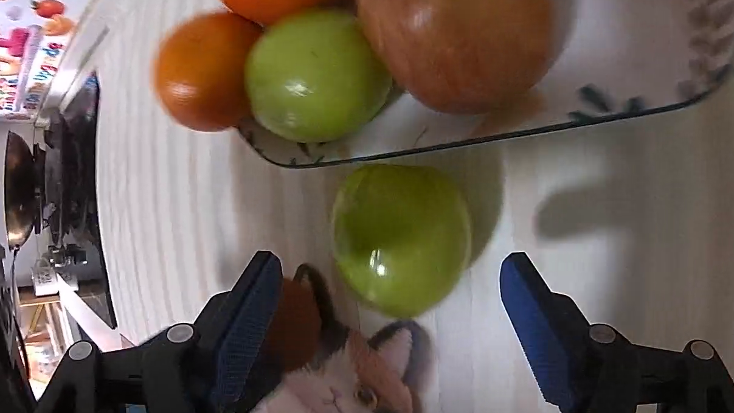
* **the green apple at 400,222 grasp width:** 0.05 m
* **the green apple at 400,222 distance from lens:** 0.12 m
* **true distance the green apple at 400,222 to the orange at 197,71:** 0.11 m
